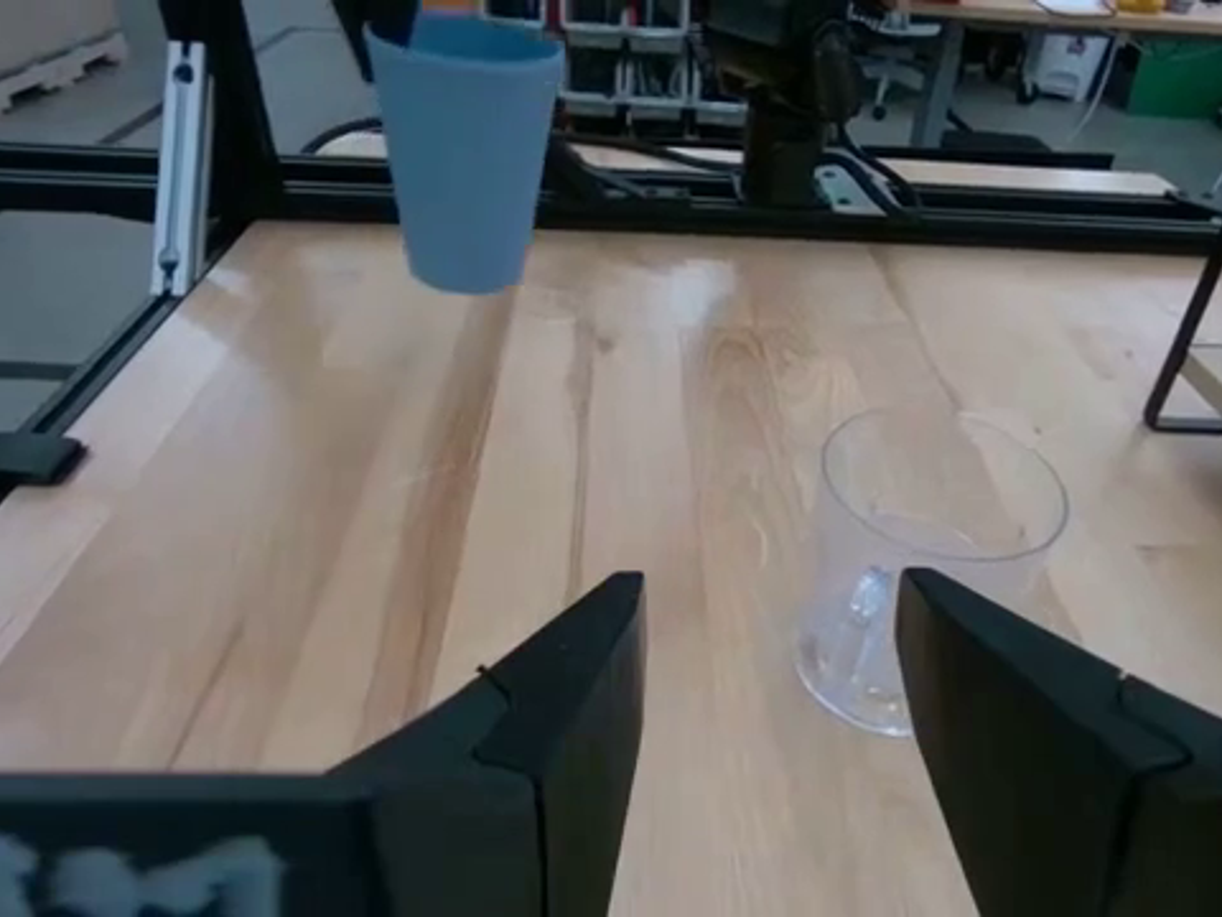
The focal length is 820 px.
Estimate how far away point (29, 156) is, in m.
0.55
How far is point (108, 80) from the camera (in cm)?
356.6
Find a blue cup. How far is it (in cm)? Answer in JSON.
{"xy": [464, 85], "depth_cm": 32.8}
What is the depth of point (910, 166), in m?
0.71
